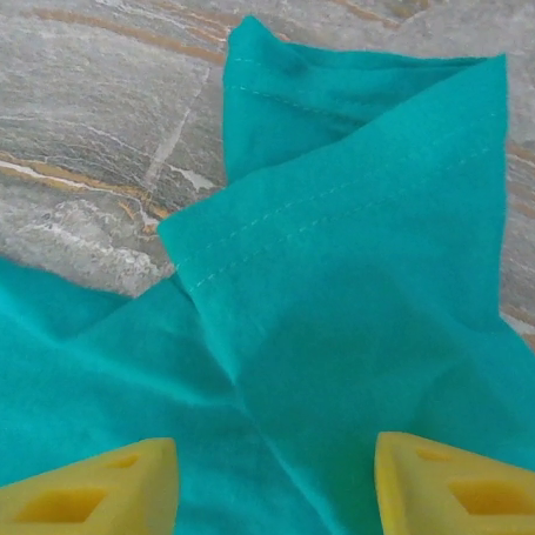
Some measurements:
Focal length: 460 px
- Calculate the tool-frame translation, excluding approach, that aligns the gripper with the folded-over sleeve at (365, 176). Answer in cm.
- right: 2.2 cm, up: 4.8 cm
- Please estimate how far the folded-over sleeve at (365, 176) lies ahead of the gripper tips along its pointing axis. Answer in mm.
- 41 mm
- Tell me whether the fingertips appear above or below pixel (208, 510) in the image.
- above
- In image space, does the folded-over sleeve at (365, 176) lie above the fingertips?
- yes
